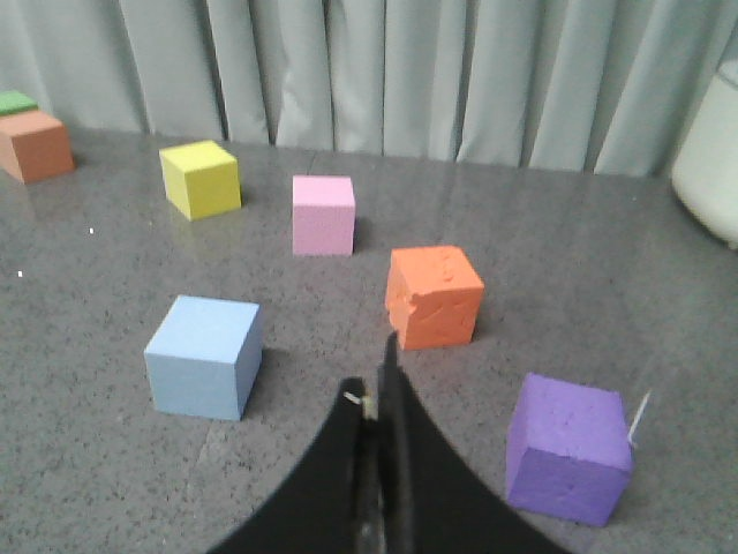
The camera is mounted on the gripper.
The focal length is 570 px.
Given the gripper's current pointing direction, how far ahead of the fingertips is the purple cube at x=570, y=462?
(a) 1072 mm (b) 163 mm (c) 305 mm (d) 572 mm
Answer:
b
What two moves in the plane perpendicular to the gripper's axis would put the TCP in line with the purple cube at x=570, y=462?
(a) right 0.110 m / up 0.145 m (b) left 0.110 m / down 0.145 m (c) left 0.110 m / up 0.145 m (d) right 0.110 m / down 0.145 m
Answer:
d
